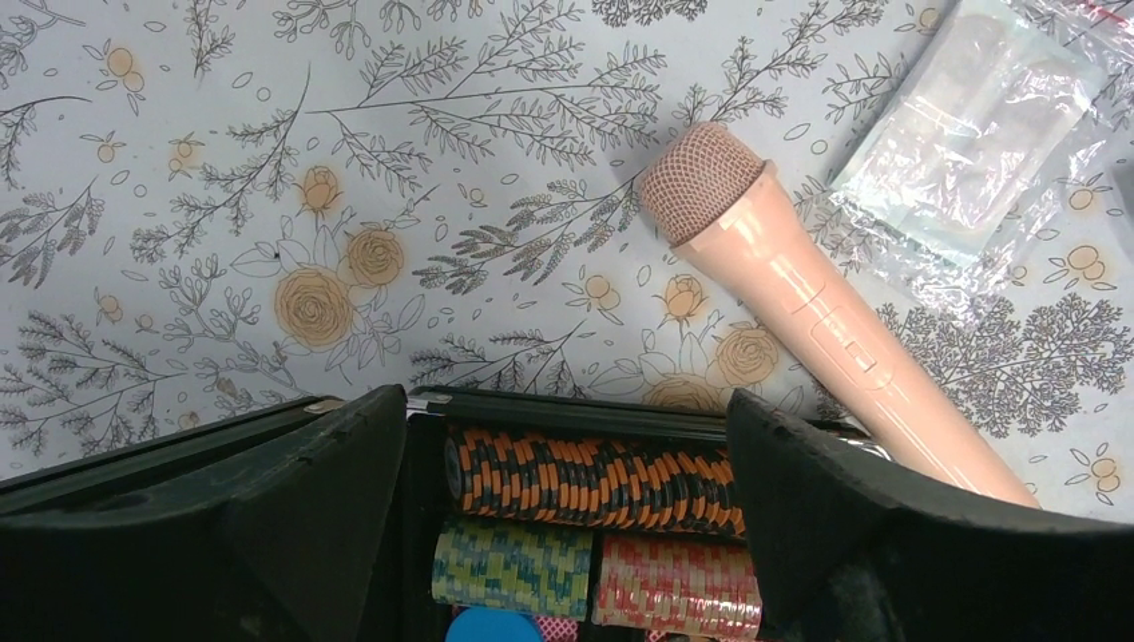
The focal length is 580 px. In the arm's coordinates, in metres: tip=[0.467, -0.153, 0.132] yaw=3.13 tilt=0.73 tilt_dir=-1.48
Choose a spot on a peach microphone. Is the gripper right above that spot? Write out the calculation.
Peach microphone: at (714, 197)
Going straight down, the gripper lands at: (587, 330)
Error right in the picture ≈ 0.047 m
Error up in the picture ≈ 0.057 m
Picture right, in the arm's axes = (cos(yaw), sin(yaw)) = (cos(3.13), sin(3.13)) = (-1.000, 0.012)
Picture up, in the arm's axes = (-sin(yaw), cos(yaw)) = (-0.012, -1.000)
Move = error right * picture right + error up * picture up = 0.047 * (-1.000, 0.012) + 0.057 * (-0.012, -1.000) = (-0.048, -0.056) m
Goal = tip + move = (0.467, -0.153) + (-0.048, -0.056) = (0.419, -0.209) m
Length of the move = sqrt((-0.048)^2 + (-0.056)^2) = 0.074 m
Lined up (within 0.02 m)? 0.074 >= 0.02, so no
